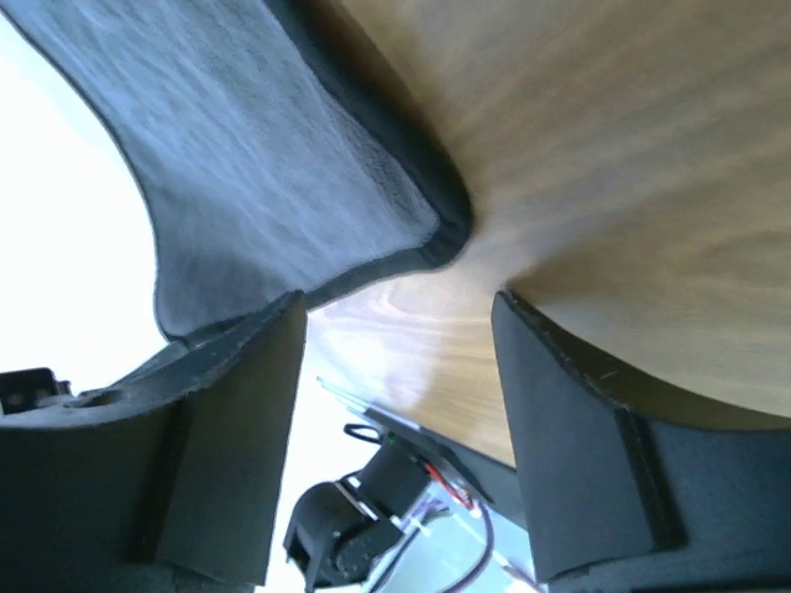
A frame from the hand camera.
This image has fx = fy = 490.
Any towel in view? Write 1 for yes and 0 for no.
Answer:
1
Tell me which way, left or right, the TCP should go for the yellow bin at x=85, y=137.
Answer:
I can't spot any yellow bin.
